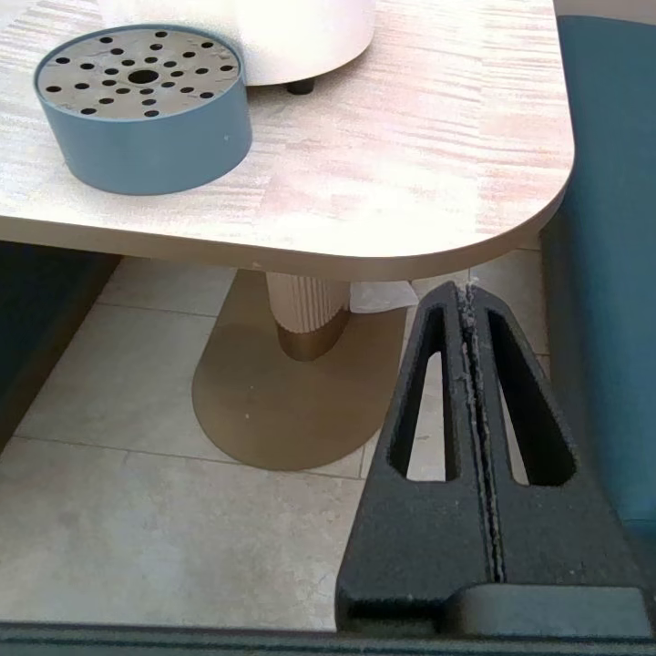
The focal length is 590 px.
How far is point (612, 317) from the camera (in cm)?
74.9
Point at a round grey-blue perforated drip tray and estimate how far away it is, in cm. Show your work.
Location: (138, 85)
Edges: (49, 123), (245, 95)
Apparent span = √((245 - 49)² + (123 - 95)²) = 198 px
Physical span ≈ 11.2 cm
Distance = focal length × physical span / apparent span = 590 × 11.2 / 198 = 33.4 cm
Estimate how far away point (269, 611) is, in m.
0.899
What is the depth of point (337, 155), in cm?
39.7
